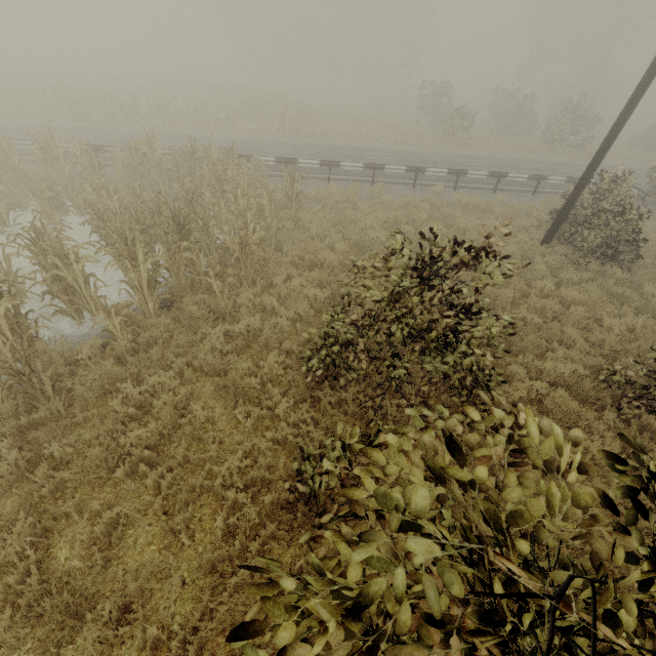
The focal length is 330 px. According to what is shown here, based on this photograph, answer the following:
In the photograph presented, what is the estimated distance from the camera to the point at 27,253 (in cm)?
1025

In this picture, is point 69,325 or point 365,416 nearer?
point 365,416

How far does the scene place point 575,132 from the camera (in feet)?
80.0

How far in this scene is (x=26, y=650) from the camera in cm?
341

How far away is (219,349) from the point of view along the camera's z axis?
20.6 feet

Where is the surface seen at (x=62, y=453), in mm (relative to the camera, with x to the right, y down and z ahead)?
(-3925, 1853, 4840)

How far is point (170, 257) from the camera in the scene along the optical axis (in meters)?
7.12

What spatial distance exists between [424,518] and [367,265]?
3.77 m

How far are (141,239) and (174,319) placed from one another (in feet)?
6.43

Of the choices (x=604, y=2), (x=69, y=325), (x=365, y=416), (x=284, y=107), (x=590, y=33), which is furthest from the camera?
(x=590, y=33)

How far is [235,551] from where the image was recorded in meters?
4.20

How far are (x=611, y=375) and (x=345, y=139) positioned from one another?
22.0 meters

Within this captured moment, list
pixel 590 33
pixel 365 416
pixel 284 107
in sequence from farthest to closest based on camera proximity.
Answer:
pixel 590 33 → pixel 284 107 → pixel 365 416

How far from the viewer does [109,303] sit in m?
8.00

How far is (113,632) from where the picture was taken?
129 inches

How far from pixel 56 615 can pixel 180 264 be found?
596 centimetres

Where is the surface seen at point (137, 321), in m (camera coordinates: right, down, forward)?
(-3.86, -0.14, 6.66)

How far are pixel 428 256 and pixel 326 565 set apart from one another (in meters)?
3.36

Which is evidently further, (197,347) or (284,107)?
(284,107)

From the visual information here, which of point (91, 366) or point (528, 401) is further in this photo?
point (528, 401)
